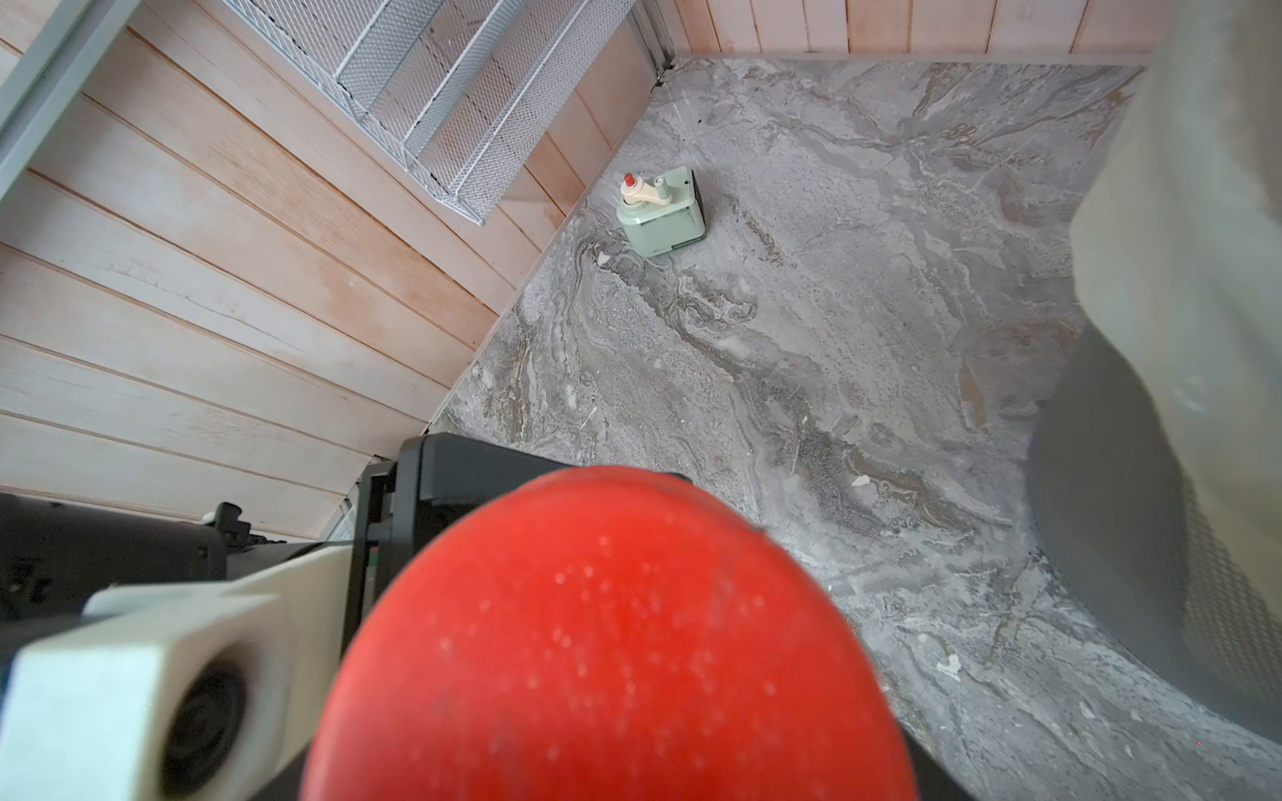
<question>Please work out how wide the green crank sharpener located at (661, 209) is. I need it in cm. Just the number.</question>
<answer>8.9</answer>
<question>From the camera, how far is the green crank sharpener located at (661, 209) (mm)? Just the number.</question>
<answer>469</answer>
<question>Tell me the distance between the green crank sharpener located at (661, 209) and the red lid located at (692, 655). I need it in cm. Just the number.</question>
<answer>46.7</answer>
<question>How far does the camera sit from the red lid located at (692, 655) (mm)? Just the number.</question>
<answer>54</answer>
